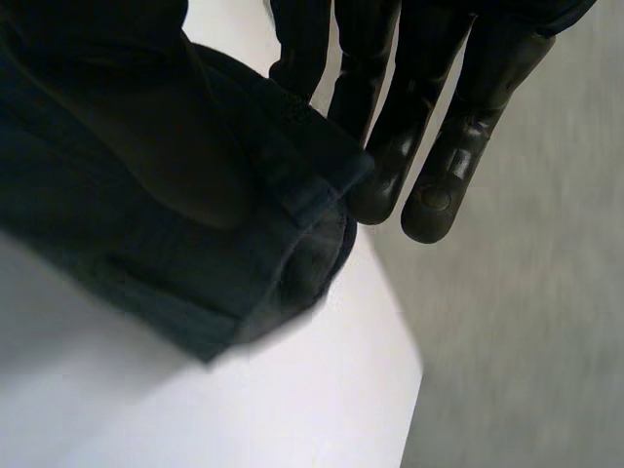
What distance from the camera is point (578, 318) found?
0.589m

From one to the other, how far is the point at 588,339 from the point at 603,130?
0.316 m

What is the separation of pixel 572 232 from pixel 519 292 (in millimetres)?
121

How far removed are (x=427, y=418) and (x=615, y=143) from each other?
22.01 inches

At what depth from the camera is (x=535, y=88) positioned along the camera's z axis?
55.1cm

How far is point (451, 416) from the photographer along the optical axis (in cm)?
70.9

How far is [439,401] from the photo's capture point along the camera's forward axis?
71.3 cm

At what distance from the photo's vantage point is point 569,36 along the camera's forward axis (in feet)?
1.715

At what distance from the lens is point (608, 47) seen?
50.9 centimetres

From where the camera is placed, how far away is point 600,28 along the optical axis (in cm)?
50.9

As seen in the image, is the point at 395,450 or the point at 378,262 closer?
the point at 395,450

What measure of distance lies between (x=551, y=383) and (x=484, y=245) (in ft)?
0.834

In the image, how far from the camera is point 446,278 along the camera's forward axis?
659 millimetres

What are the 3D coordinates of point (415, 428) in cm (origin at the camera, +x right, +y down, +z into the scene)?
(21.1, 38.9, 75.0)

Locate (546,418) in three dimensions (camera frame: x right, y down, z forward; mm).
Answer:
(400, 316, 640)

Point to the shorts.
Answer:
[196,253]
